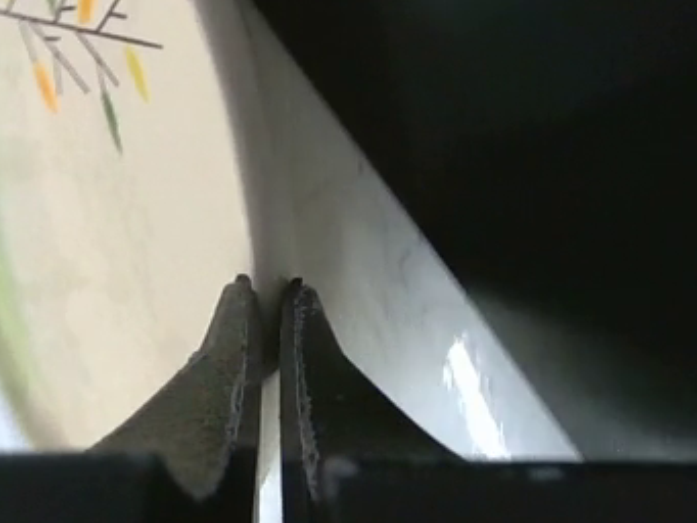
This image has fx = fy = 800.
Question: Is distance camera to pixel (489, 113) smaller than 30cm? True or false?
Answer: true

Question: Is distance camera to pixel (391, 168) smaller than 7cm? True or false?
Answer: false

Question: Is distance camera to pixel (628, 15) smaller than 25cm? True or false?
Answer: true

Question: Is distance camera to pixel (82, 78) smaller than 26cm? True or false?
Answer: true

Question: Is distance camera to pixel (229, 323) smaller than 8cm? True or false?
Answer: false

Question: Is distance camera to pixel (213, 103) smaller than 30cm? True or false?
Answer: true

